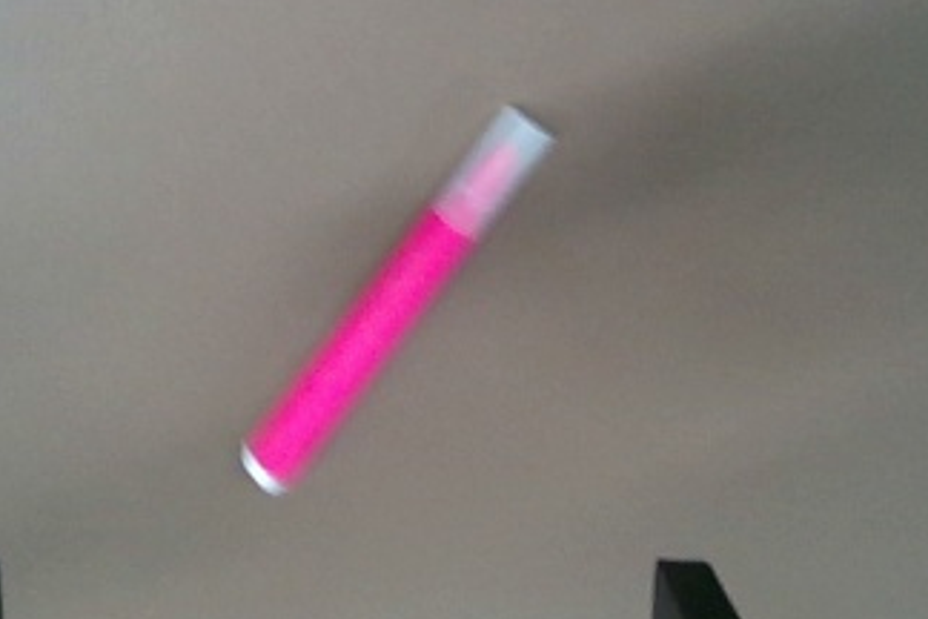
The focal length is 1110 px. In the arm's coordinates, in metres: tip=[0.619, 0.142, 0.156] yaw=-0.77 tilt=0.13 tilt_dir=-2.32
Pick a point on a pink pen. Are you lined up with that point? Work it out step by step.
Pink pen: pixel (305, 419)
Spot straight below the gripper: (365, 253)
Offset right in the image ≈ -0.019 m
Offset up in the image ≈ -0.049 m
Image right, in the arm's axes = (cos(yaw), sin(yaw)) = (cos(-0.77), sin(-0.77)) = (0.718, -0.696)
Image up, in the arm's axes = (-sin(yaw), cos(yaw)) = (0.696, 0.718)
Move = offset right * image right + offset up * image up = -0.019 * (0.718, -0.696) + (-0.049) * (0.696, 0.718) = (-0.048, -0.022) m
Target = tip + move = (0.619, 0.142) + (-0.048, -0.022) = (0.571, 0.120) m
Length of the move = sqrt((-0.048)^2 + (-0.022)^2) = 0.053 m
Lined up (within 0.02 m)? 0.053 >= 0.02, so no
